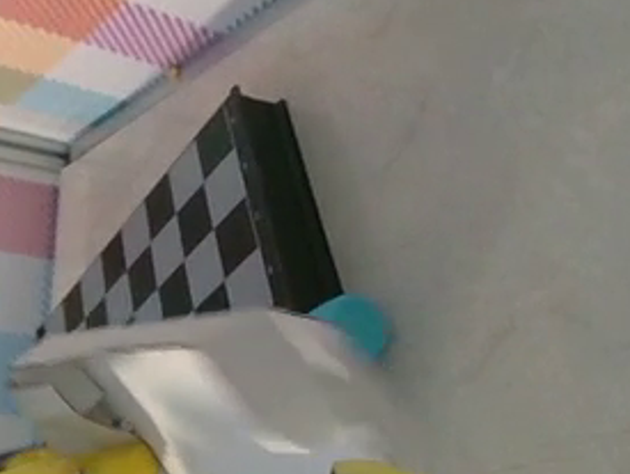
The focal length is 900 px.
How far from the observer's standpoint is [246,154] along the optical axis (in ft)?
1.930

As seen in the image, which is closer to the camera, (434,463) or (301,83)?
(434,463)

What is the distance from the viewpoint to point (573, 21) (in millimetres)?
450

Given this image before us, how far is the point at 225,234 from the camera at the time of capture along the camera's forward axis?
593mm

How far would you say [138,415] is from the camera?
0.378 meters

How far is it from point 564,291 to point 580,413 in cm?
5.4

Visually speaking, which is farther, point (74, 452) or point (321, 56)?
point (321, 56)

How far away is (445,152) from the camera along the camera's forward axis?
50.6 cm

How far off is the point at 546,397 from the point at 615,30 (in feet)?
0.563

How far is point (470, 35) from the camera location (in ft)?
1.651

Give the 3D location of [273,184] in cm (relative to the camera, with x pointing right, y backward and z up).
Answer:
(-2.7, -57.7, 3.4)

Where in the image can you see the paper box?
(237, 406)

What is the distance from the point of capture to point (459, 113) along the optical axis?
1.644 ft

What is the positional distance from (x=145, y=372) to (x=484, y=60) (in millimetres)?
260

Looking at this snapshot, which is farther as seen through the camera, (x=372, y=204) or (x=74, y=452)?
(x=372, y=204)

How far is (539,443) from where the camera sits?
0.433 metres

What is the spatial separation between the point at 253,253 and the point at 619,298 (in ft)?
0.752

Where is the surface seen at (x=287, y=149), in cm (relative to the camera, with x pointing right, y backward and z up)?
(-1.9, -60.5, 5.9)
